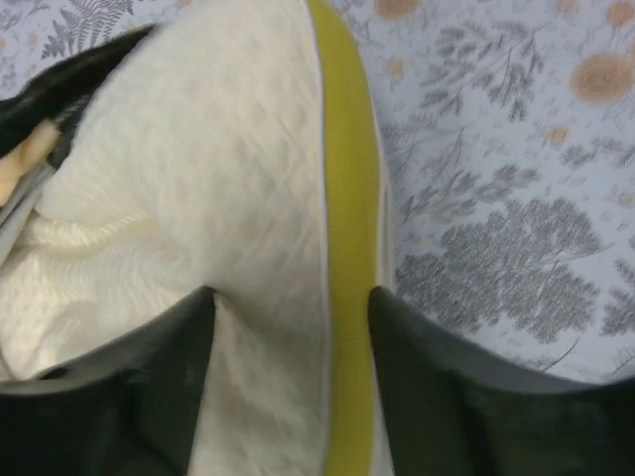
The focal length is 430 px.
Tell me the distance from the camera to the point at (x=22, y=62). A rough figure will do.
0.52 metres
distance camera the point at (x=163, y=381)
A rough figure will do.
0.09 metres
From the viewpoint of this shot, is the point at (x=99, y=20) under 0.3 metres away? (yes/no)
no
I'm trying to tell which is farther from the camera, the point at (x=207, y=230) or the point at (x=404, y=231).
the point at (x=404, y=231)
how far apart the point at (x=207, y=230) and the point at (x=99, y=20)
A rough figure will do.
0.47 metres
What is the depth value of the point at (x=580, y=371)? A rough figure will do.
0.31 metres
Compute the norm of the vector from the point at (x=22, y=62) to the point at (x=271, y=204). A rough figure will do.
0.55 metres
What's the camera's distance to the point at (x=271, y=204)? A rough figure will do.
0.16 metres
